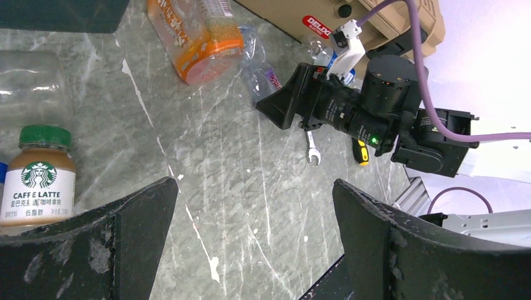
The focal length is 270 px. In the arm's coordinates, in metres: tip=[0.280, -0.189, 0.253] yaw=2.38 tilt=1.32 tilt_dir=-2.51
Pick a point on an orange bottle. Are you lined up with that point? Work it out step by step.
Orange bottle: at (194, 23)
Where the gripper would land if it went straight down: (145, 222)
Gap right in the image ~ -0.006 m, ignoring height (the point only appears right of the landing spot because of the viewpoint)
Gap up in the image ~ 0.231 m
Image right, in the arm's axes = (cos(yaw), sin(yaw)) = (cos(2.38), sin(2.38)) = (-0.724, 0.690)
Image up, in the arm's axes = (-sin(yaw), cos(yaw)) = (-0.690, -0.724)
Move = gap right * image right + gap up * image up = -0.006 * (-0.724, 0.690) + 0.231 * (-0.690, -0.724) = (-0.155, -0.171) m
New position = tip + move = (0.280, -0.189) + (-0.155, -0.171) = (0.125, -0.360) m
Distance to move = sqrt((-0.155)**2 + (-0.171)**2) = 0.231 m
Lined up (within 0.02 m)? 0.231 >= 0.02, so no
